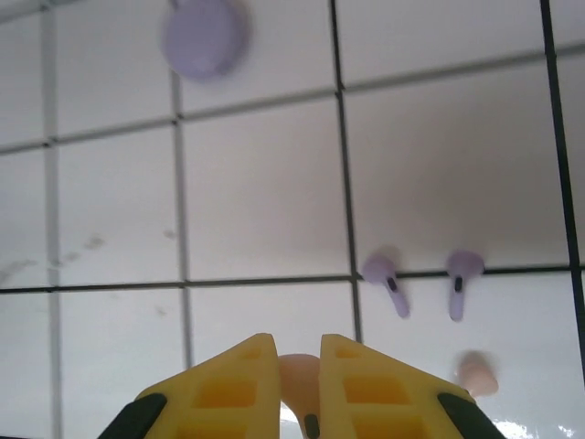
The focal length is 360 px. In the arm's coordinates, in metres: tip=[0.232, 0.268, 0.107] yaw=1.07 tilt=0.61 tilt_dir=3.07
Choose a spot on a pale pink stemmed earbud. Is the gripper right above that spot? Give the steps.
Pale pink stemmed earbud: pixel (299, 380)
Going straight down, the gripper lands at: (352, 303)
Offset right in the image ≈ 0.000 m
Offset up in the image ≈ -0.006 m
Image right, in the arm's axes = (cos(yaw), sin(yaw)) = (cos(1.07), sin(1.07)) = (0.480, 0.877)
Image up, in the arm's axes = (-sin(yaw), cos(yaw)) = (-0.877, 0.480)
Move = offset right * image right + offset up * image up = 0.000 * (0.480, 0.877) + (-0.006) * (-0.877, 0.480) = (0.005, -0.003) m
Goal = tip + move = (0.232, 0.268) + (0.005, -0.003) = (0.237, 0.265) m
Distance to move = sqrt(0.005^2 + (-0.003)^2) = 0.006 m
Lined up (within 0.02 m)? 0.006 < 0.02, so yes
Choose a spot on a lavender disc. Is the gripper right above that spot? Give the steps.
Lavender disc: pixel (204, 37)
Going straight down, the gripper lands at: (352, 303)
Offset right in the image ≈ -0.072 m
Offset up in the image ≈ 0.145 m
Image right, in the arm's axes = (cos(yaw), sin(yaw)) = (cos(1.07), sin(1.07)) = (0.480, 0.877)
Image up, in the arm's axes = (-sin(yaw), cos(yaw)) = (-0.877, 0.480)
Move = offset right * image right + offset up * image up = -0.072 * (0.480, 0.877) + 0.145 * (-0.877, 0.480) = (-0.162, 0.006) m
Goal = tip + move = (0.232, 0.268) + (-0.162, 0.006) = (0.070, 0.274) m
Distance to move = sqrt((-0.162)^2 + 0.006^2) = 0.162 m
Lined up (within 0.02 m)? 0.162 >= 0.02, so no
